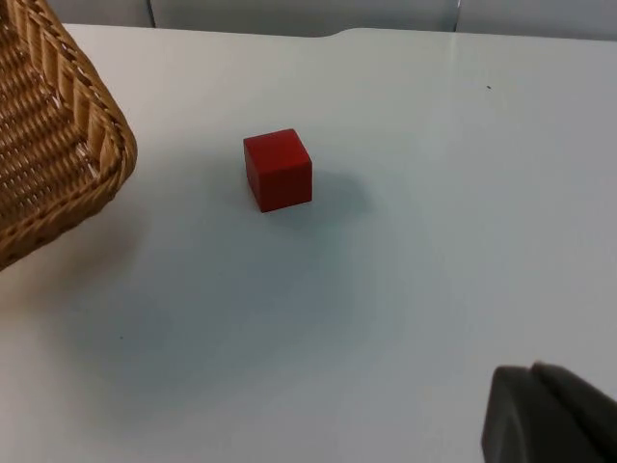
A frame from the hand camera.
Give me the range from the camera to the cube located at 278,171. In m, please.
Approximately 0.502 m
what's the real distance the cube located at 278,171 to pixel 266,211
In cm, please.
Approximately 4.9 cm
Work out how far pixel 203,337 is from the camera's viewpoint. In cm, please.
Approximately 44.8 cm
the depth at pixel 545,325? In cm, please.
Approximately 45.2 cm
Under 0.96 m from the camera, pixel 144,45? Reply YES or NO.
YES
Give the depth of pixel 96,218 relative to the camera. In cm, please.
Approximately 53.3 cm
